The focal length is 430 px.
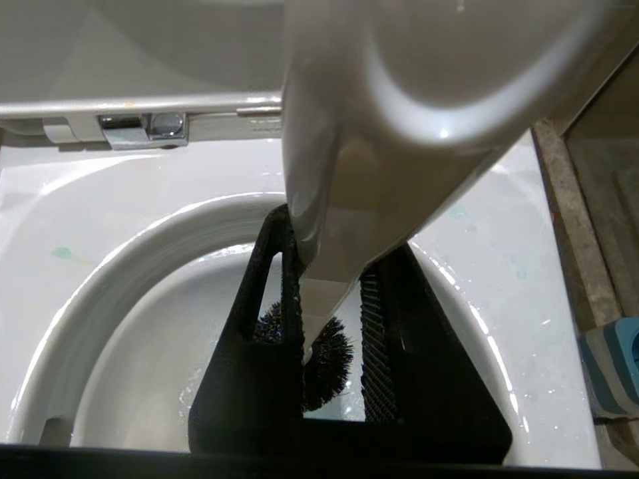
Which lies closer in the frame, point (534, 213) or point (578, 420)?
point (578, 420)

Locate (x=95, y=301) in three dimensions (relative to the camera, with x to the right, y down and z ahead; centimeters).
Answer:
(-14.9, 4.2, 27.4)

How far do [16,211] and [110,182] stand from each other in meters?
0.067

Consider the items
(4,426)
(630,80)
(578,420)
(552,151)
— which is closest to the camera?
(4,426)

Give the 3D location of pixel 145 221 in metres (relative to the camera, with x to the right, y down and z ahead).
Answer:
(-0.119, -0.012, 0.284)

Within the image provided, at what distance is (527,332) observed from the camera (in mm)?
274

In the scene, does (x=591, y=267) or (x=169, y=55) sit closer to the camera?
(x=169, y=55)

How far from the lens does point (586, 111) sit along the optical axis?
73.5 cm

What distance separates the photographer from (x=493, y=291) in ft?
0.929

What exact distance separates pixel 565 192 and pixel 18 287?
2.569 feet

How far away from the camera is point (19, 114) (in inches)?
10.79

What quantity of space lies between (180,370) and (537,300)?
0.279m

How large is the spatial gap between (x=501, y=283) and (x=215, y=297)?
21.0 cm

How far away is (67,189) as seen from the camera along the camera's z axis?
0.291 m

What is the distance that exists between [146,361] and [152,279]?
0.244ft

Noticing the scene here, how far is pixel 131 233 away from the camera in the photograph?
0.280 meters

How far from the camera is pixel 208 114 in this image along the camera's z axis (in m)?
0.293

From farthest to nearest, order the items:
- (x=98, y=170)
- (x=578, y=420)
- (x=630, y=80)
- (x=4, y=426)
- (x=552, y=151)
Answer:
(x=552, y=151)
(x=630, y=80)
(x=98, y=170)
(x=578, y=420)
(x=4, y=426)

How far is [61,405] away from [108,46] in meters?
0.228

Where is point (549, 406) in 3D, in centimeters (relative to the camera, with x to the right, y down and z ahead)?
(13.4, 9.7, 25.8)

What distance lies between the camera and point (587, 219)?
2.390 ft

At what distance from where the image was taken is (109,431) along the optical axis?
12.09 inches

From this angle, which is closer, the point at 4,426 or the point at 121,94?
the point at 4,426
